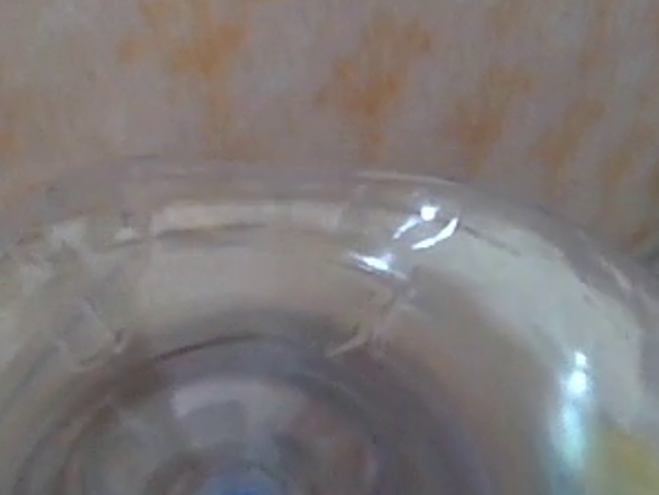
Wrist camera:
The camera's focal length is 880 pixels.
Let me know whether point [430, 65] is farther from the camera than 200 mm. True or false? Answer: True.
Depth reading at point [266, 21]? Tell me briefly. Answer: Point [266, 21] has a depth from the camera of 281 mm.
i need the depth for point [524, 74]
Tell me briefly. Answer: The range from the camera to point [524, 74] is 414 mm.
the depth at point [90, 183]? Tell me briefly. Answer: The distance between the lens and point [90, 183] is 282 mm.
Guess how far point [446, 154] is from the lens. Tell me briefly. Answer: The range from the camera to point [446, 154] is 418 mm.
